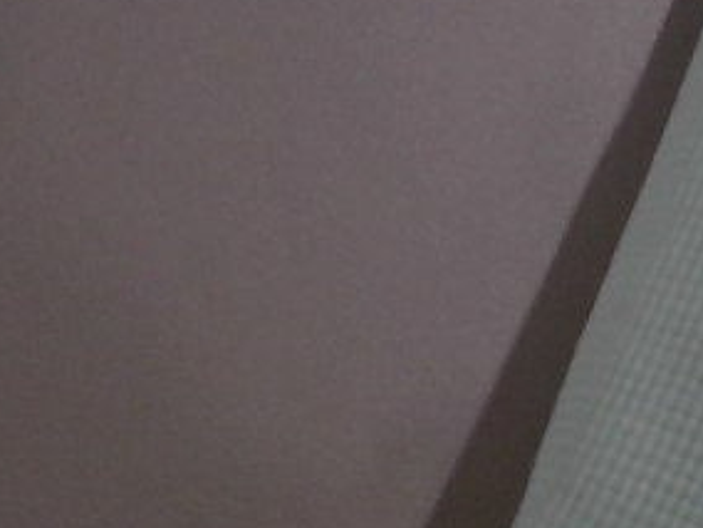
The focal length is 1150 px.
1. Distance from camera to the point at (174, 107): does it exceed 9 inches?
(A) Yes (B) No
B
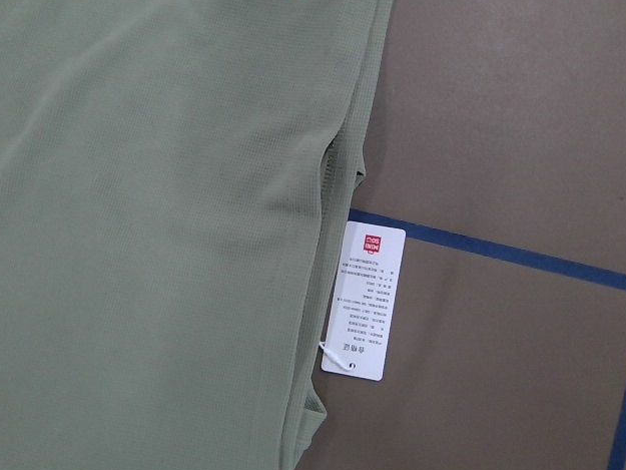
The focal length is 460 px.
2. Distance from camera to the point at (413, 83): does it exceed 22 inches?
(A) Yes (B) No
B
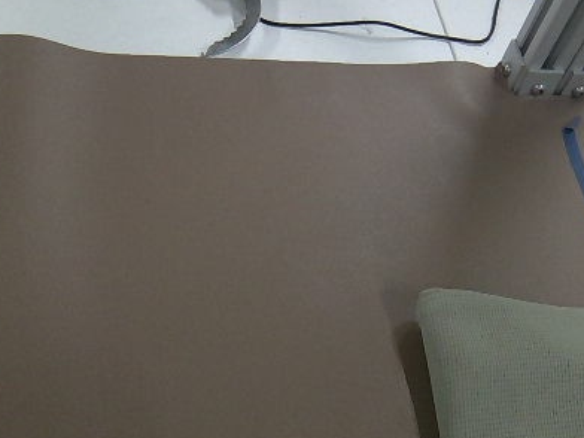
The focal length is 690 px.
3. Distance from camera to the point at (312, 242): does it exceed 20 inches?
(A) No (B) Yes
A
